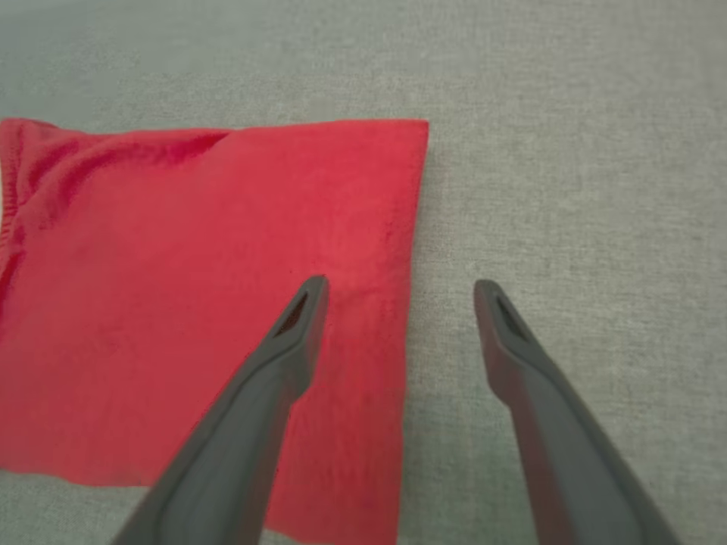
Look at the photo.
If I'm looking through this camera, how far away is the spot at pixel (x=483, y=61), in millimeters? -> 187 mm.
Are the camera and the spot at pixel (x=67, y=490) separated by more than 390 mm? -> No.
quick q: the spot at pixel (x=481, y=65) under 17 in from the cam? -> Yes.
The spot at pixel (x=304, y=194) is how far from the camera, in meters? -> 0.150 m.
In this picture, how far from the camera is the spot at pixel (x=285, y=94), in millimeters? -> 210 mm.
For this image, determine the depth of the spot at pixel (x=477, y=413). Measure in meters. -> 0.130 m.
